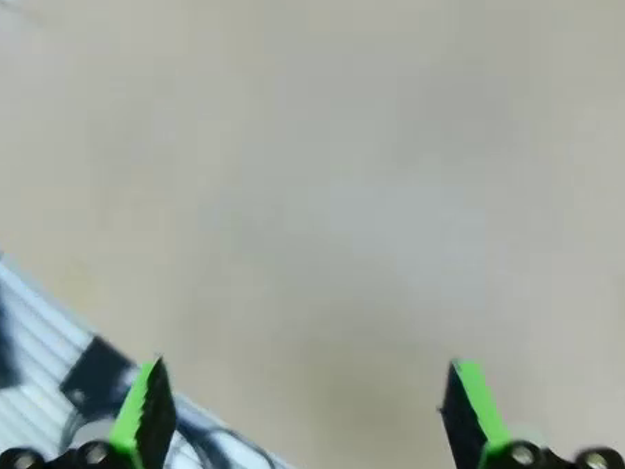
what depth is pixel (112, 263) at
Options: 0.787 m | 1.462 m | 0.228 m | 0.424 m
0.424 m
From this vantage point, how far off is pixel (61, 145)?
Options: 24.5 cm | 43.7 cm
43.7 cm
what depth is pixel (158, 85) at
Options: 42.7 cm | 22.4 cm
42.7 cm
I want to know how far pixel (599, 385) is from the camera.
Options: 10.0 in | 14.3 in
14.3 in
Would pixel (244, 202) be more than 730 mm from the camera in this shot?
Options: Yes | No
No
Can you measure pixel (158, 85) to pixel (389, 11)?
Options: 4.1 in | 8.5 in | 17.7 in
8.5 in
